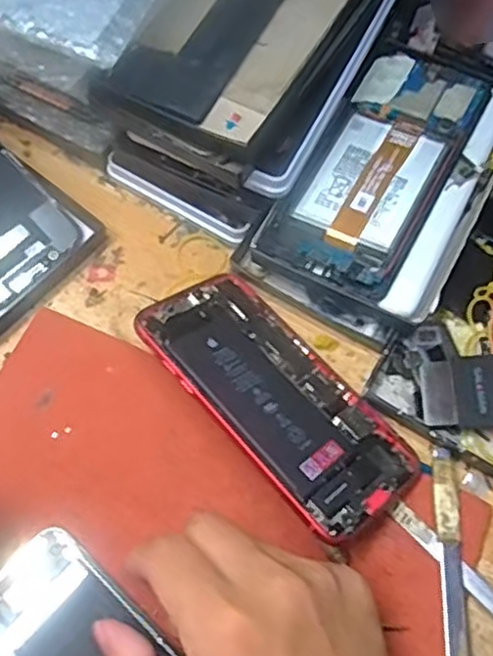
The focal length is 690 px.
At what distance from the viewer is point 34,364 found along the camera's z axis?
0.361m

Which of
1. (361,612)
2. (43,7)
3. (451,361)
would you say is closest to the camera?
(361,612)

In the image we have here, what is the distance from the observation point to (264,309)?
1.242 feet

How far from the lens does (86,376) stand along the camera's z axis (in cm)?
35.8

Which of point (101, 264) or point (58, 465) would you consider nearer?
point (58, 465)

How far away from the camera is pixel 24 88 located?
1.301 ft

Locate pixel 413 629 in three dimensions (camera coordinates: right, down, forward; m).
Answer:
(0.075, 0.135, 0.314)

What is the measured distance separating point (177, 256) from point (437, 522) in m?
0.199

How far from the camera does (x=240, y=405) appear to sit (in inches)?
13.05

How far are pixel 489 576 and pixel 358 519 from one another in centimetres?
7.3

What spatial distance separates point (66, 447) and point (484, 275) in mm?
244

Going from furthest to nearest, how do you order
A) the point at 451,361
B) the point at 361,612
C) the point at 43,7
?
1. the point at 451,361
2. the point at 43,7
3. the point at 361,612

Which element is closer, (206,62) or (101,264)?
(206,62)

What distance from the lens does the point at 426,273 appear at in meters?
0.363

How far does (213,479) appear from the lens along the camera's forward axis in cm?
33.7

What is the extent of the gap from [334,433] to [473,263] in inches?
5.22

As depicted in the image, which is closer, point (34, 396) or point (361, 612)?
point (361, 612)

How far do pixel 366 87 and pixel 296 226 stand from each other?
0.104 m

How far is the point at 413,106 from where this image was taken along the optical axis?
39.6 centimetres

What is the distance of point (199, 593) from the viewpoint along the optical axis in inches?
10.04

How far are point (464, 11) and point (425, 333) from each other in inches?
7.43

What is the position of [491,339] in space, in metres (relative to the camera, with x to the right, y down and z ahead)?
(0.131, 0.006, 0.370)

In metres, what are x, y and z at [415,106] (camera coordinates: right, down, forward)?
(0.098, -0.129, 0.396)
